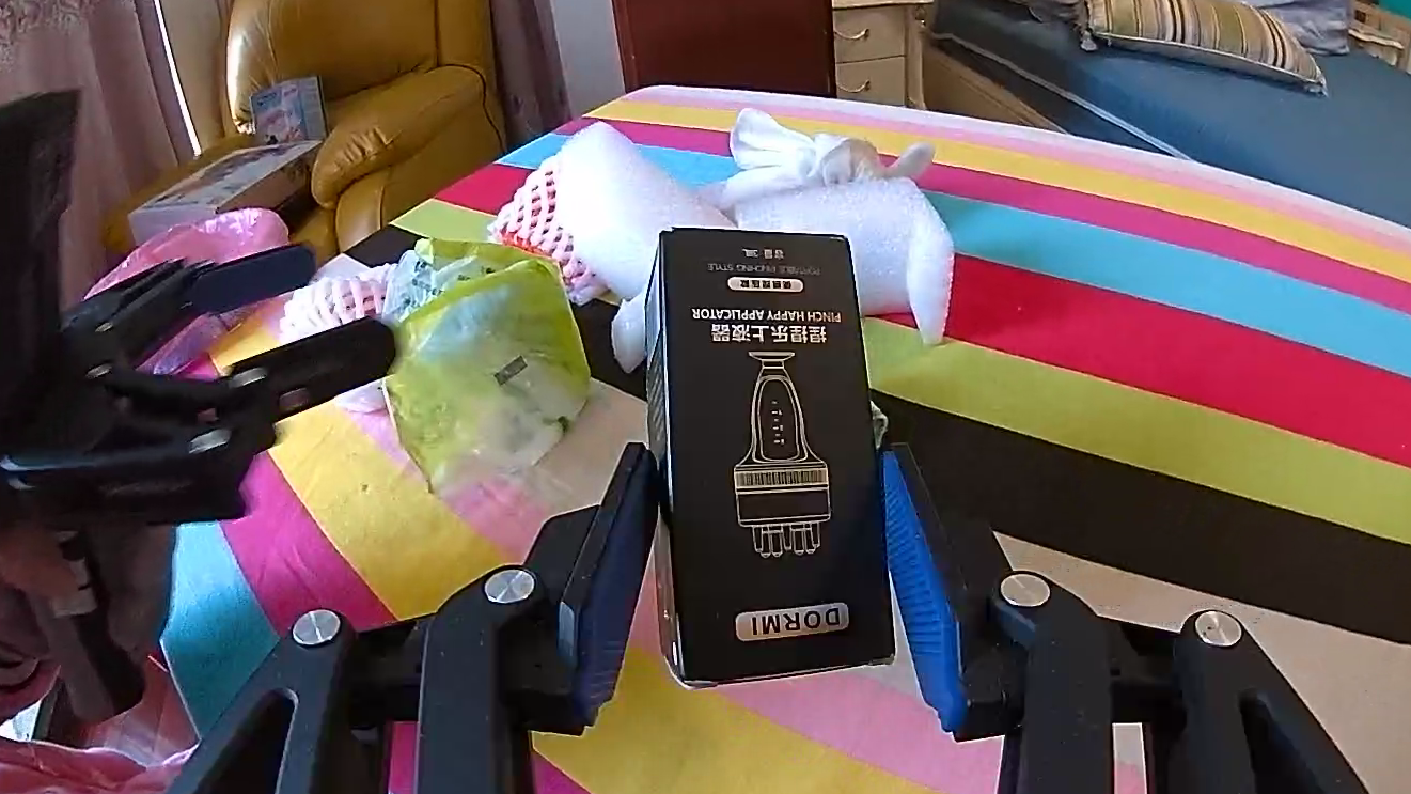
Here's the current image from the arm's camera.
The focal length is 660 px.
Between the yellow armchair at <385, 17> and the striped cloth at <1197, 385>, which is nearer the lens? Answer: The striped cloth.
How about the black box at <770, 548>, does it exceed 5 cm across? Answer: Nope.
The pink bag at <213, 235> to the striped cloth at <1197, 385>, how far? I need it in cm. Answer: Approximately 74.0 cm.
Determine whether the black box at <770, 548> or the pink bag at <213, 235> is closer to the camera. Answer: The black box.
